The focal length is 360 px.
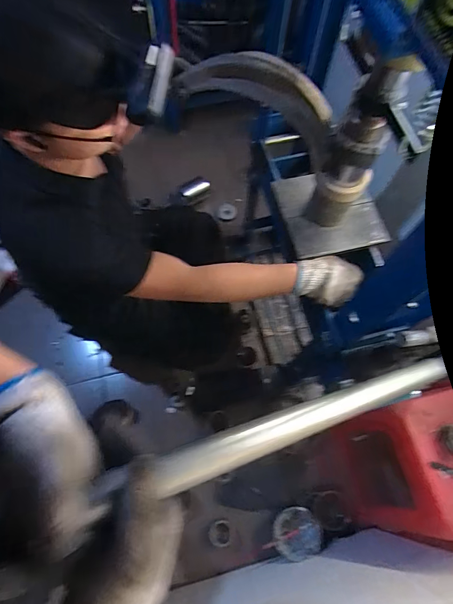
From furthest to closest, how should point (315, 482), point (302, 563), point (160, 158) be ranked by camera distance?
point (160, 158) → point (315, 482) → point (302, 563)

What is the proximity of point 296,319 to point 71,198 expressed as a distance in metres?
0.865

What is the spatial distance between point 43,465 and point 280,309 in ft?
3.594

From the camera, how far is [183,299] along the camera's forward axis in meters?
0.692

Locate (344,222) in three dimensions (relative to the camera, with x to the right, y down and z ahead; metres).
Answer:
(0.246, -0.167, 0.760)

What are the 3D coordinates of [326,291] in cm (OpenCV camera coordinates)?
(18.9, -2.1, 69.0)

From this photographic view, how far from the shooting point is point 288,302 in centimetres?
129.0

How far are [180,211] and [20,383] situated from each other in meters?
0.947

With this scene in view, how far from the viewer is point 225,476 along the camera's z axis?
1.040m

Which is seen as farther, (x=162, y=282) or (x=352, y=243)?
(x=352, y=243)

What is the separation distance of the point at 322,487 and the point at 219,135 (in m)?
1.157

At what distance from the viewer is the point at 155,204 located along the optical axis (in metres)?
1.368

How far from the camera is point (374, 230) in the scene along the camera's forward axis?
29.40 inches

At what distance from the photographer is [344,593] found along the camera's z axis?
0.745 m

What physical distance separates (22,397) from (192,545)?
0.960m

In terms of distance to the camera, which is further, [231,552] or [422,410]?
[231,552]

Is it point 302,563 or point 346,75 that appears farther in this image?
point 302,563

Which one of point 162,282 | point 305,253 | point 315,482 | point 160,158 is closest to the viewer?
point 162,282

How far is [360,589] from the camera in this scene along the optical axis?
0.744 m

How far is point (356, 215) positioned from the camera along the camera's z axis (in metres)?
0.769

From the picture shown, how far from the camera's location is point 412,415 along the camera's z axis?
751 millimetres

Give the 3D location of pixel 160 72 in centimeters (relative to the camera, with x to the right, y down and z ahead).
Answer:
(-8.2, -28.3, 44.7)

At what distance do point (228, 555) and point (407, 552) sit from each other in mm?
462
